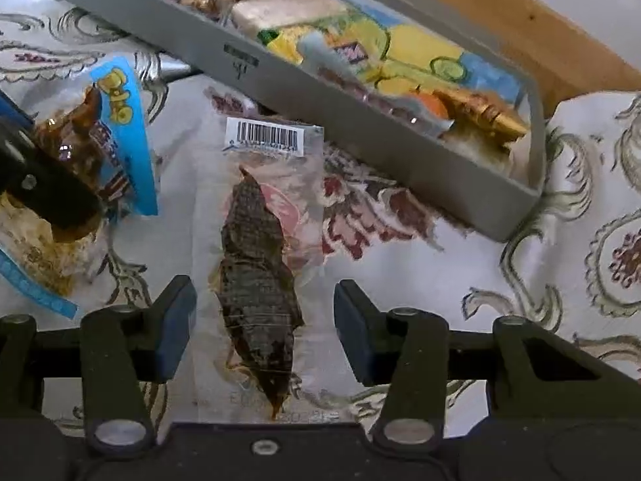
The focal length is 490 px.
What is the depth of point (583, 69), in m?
0.41
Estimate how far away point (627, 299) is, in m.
0.19
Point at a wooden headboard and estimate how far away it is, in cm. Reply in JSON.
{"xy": [546, 44], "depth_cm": 41.9}
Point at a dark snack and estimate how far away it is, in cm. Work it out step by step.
Location: (258, 299)
Endpoints: (220, 301), (294, 285)
Apparent size = sqrt((294 - 220)^2 + (301 - 285)^2) = 76 px
Real size ≈ 2.2 cm
Distance from the camera = focal length * real size / apparent size = 490 * 2.2 / 76 = 14.2 cm
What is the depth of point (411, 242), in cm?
22.3
